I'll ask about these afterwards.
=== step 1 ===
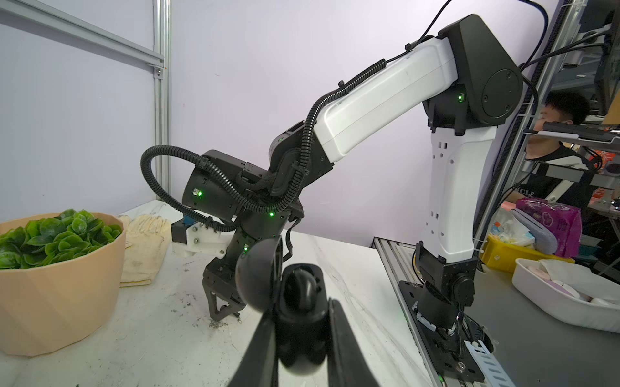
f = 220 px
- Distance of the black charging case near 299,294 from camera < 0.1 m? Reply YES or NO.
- YES
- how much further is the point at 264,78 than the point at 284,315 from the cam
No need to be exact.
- Roughly 0.56 m farther from the camera.
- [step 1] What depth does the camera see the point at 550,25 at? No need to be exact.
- 0.54 m or so.
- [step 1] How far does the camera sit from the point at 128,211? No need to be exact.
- It's about 0.59 m away.
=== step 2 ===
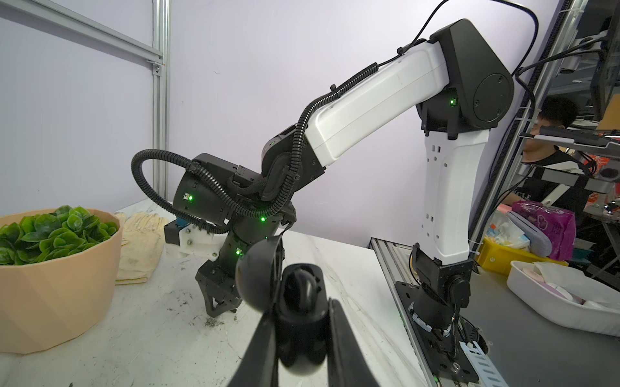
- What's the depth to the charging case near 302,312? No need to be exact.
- 0.08 m.
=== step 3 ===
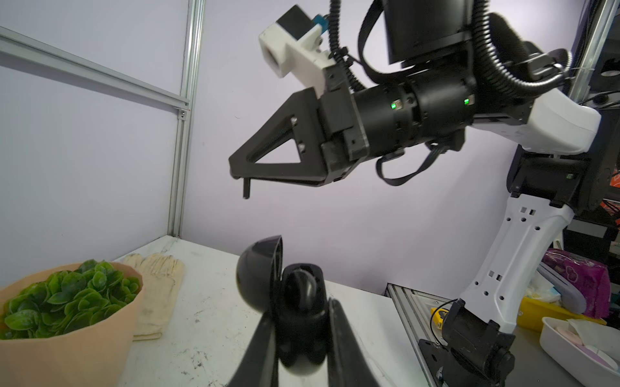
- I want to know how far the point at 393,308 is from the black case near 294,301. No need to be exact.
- 0.60 m
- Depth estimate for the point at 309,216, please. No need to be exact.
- Its depth is about 0.69 m.
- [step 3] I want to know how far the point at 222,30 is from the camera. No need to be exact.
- The point at 222,30 sits about 0.63 m away.
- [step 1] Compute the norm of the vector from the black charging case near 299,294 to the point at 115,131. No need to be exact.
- Around 0.69 m.
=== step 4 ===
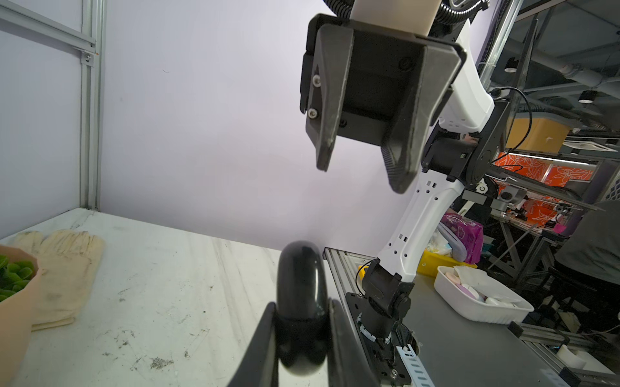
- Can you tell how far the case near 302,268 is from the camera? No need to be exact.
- About 0.09 m.
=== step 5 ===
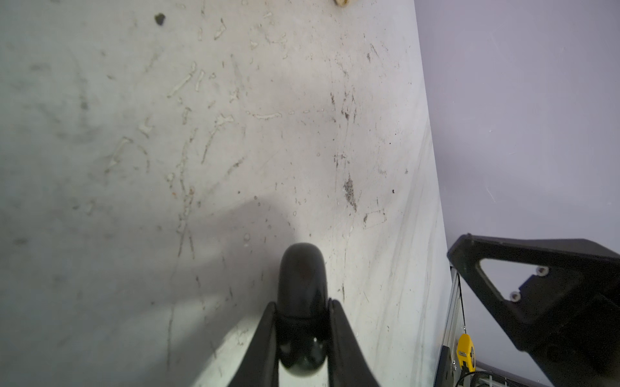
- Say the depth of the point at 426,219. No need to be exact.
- Its depth is about 0.36 m.
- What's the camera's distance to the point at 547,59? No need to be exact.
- Roughly 0.36 m.
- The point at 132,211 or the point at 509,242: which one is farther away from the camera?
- It would be the point at 509,242.
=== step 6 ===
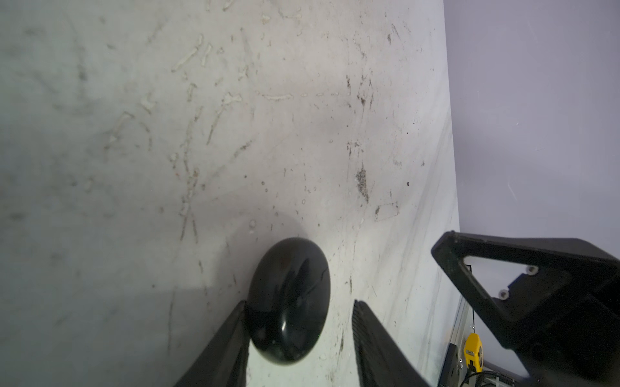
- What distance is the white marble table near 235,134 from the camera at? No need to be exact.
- Estimated at 0.10 m.
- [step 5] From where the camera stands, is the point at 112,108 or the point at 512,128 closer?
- I'd say the point at 112,108.
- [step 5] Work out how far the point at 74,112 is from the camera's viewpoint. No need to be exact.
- About 0.06 m.
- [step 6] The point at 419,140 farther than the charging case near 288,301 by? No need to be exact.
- 0.19 m farther.
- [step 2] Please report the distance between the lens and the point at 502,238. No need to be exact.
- The depth is 0.66 m.
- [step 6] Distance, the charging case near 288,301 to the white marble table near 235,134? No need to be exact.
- ~0.07 m
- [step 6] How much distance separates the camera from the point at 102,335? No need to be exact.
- Somewhere near 0.07 m.
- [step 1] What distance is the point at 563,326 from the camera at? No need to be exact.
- 0.48 m.
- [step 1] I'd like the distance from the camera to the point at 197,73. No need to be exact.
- Close to 0.64 m.
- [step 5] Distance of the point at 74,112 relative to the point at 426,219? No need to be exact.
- 0.41 m
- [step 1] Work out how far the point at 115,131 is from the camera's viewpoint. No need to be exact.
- Somewhere near 0.55 m.
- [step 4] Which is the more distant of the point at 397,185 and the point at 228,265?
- The point at 228,265, by depth.
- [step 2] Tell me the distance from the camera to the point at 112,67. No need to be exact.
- I'd say 0.51 m.
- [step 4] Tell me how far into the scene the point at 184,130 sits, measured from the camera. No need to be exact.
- Looks like 0.62 m.
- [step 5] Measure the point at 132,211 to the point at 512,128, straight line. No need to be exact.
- ~0.57 m
